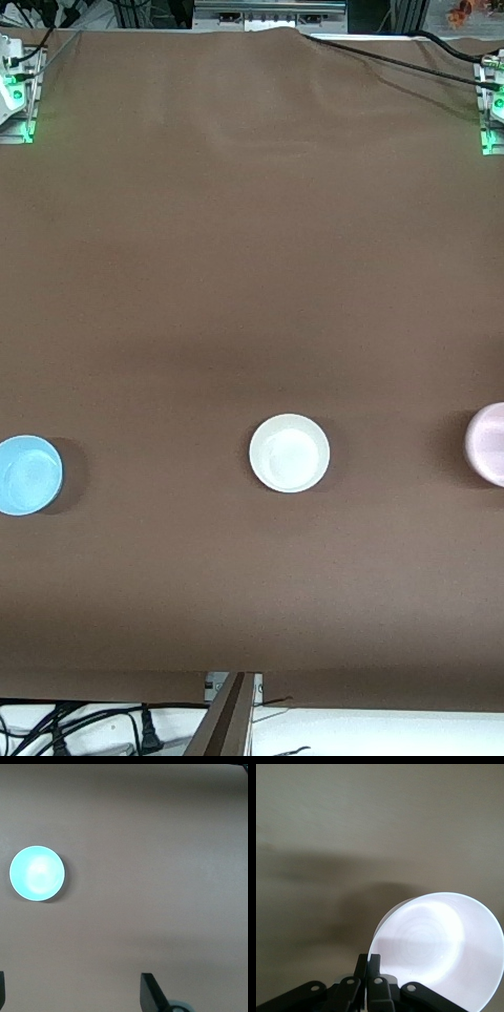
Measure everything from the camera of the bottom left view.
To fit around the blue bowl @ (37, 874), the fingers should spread 12.3 centimeters.
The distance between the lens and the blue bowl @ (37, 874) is 54.2 centimeters.
